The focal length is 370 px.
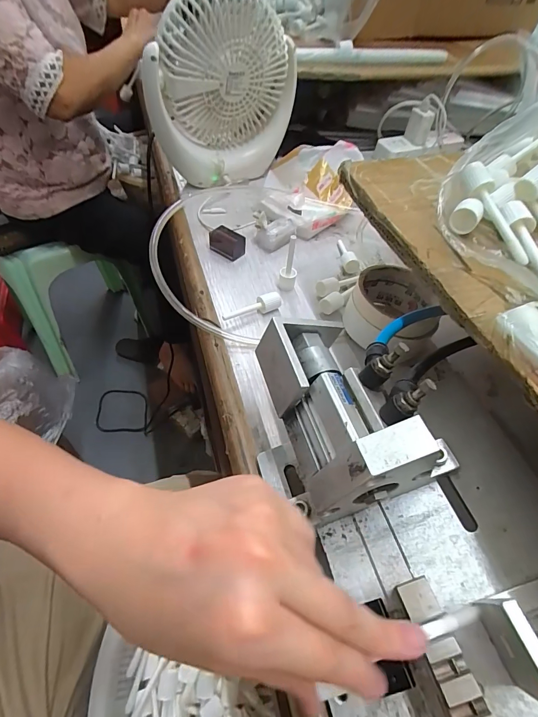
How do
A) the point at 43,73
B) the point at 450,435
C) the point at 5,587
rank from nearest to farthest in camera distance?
the point at 450,435, the point at 5,587, the point at 43,73

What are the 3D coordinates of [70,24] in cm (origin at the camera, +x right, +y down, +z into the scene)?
(-39.3, -66.0, 72.8)

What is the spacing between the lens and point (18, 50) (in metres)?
0.54

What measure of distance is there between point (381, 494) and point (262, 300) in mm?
233

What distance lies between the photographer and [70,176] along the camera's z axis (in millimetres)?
765

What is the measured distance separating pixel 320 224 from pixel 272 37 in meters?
0.22

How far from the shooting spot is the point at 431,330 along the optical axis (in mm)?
343

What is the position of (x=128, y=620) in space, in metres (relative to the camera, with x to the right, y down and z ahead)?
(-0.054, 0.101, 0.141)

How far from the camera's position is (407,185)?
0.30 metres

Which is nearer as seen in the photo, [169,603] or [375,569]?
[169,603]

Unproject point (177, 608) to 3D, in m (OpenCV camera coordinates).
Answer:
(-0.033, 0.089, 0.132)

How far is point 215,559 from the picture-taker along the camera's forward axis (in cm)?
13.7

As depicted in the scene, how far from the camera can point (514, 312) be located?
0.19m

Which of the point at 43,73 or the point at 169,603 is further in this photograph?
the point at 43,73

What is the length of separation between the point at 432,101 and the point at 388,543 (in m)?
0.64

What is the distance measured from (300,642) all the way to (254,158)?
57.6 cm

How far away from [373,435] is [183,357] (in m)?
0.91

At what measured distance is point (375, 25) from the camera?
0.60m

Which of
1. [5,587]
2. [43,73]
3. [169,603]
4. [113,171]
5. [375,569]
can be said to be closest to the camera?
[169,603]

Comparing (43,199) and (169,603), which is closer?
(169,603)

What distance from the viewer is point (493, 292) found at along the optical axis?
217mm

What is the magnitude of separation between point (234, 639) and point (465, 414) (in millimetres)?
206

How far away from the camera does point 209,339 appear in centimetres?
35.1
